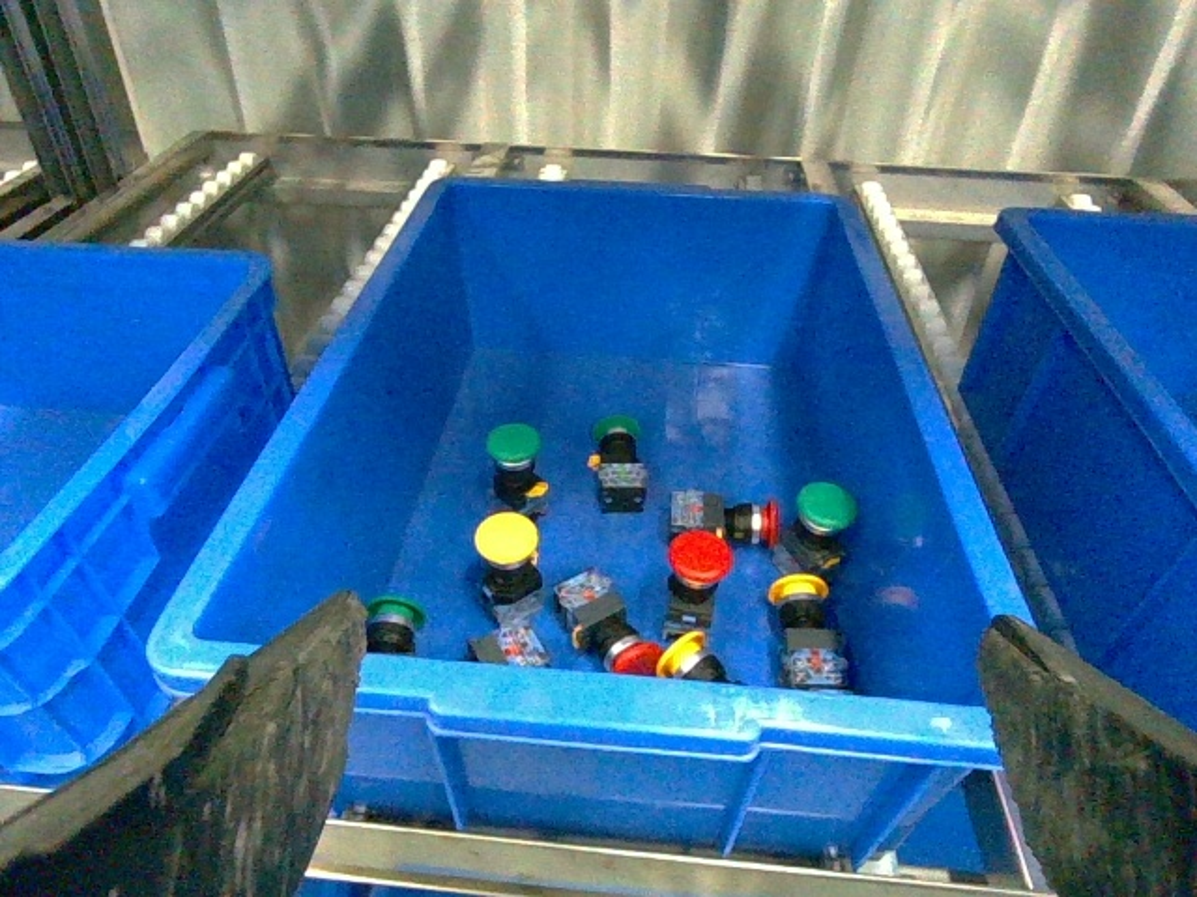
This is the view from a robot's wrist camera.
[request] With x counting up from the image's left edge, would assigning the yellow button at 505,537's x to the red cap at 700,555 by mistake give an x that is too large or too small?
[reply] too small
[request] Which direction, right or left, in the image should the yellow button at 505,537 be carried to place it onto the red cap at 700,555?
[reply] right
